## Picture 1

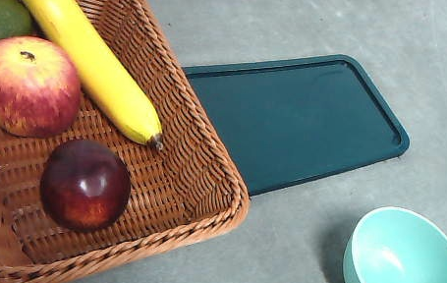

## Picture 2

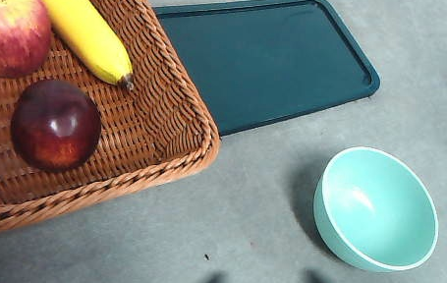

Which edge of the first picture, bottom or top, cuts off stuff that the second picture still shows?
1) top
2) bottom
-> 2
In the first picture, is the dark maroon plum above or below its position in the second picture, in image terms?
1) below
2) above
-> 1
